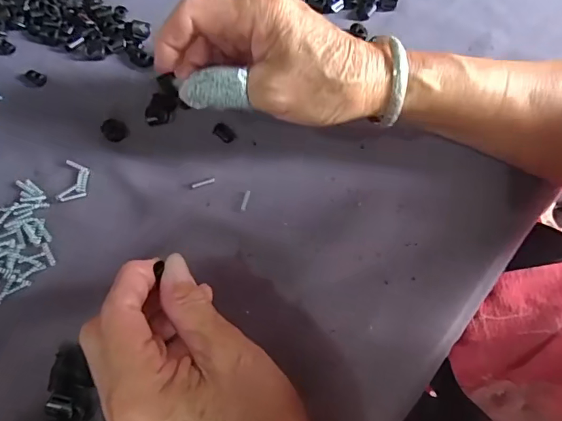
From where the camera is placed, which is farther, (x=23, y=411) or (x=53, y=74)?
(x=53, y=74)

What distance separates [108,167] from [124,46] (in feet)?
0.356

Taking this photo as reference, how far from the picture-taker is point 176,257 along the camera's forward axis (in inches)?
9.55

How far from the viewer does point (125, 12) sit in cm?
37.6

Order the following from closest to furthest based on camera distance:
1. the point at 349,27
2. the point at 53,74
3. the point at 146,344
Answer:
the point at 146,344, the point at 53,74, the point at 349,27

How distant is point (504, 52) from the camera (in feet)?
1.247

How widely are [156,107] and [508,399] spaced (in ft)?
1.012

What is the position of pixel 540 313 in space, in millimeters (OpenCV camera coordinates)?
(208, 83, 379)

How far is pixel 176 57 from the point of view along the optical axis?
0.271 metres

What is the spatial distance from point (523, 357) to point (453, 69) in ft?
0.786

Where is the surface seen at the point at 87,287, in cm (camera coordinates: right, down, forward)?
(-11.4, 4.5, 27.7)

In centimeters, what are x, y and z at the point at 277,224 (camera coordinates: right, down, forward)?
(-0.2, 0.9, 30.1)

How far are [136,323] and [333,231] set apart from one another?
0.455 ft

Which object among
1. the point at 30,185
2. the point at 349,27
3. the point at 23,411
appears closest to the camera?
the point at 23,411

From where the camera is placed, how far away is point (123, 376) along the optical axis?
192 millimetres

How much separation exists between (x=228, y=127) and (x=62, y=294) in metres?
0.150

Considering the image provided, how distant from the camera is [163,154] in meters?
0.321

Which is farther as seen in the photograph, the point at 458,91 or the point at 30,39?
the point at 30,39

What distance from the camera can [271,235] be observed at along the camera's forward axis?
29.4cm

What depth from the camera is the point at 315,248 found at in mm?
290

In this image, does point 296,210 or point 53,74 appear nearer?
point 296,210

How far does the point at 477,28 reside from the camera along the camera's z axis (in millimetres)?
387

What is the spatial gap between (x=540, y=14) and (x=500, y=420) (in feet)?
1.069
